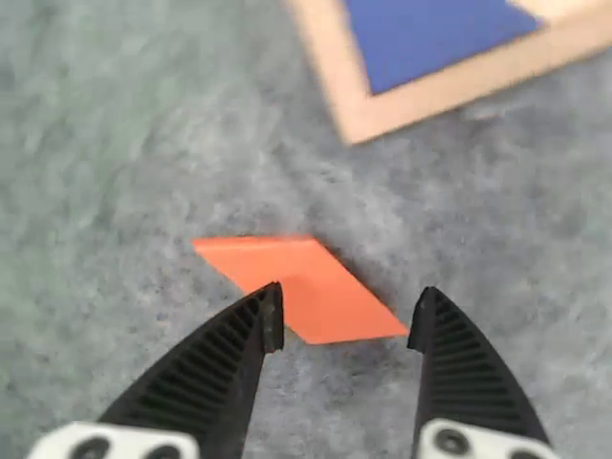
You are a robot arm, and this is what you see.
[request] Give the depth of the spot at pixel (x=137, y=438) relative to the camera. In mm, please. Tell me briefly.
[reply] Around 71 mm.
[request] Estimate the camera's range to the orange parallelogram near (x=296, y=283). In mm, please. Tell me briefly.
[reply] Maybe 130 mm.
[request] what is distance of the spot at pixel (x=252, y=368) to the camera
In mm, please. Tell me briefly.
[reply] 106 mm.
